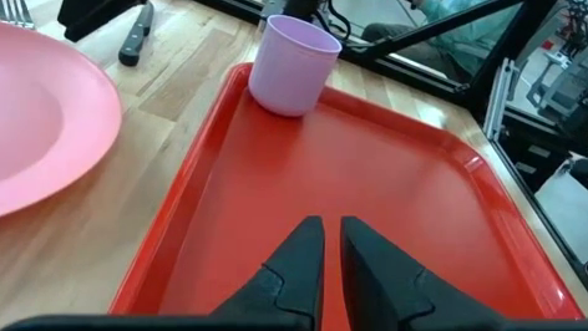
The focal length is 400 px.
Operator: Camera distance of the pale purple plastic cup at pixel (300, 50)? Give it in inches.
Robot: 16.1 in
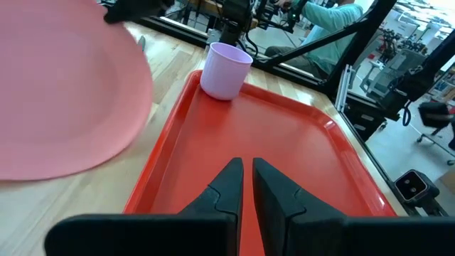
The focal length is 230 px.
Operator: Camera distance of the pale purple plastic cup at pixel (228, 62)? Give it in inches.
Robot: 16.1 in
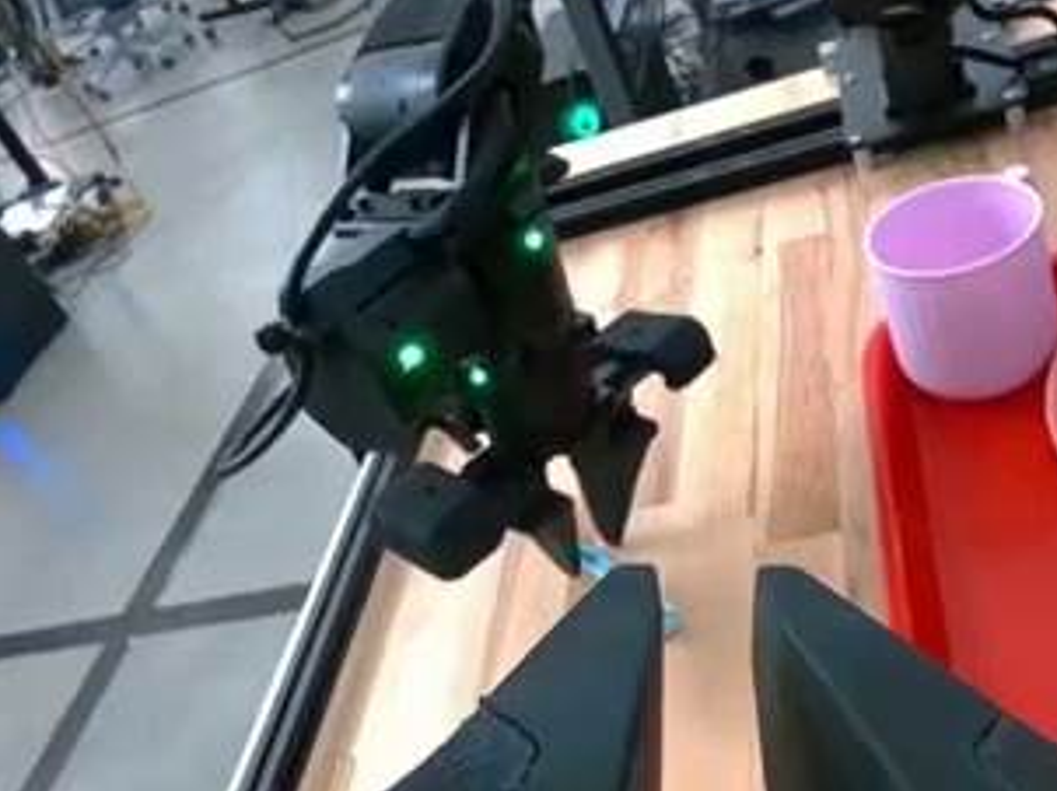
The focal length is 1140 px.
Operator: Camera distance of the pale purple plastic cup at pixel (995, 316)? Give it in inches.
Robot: 21.7 in
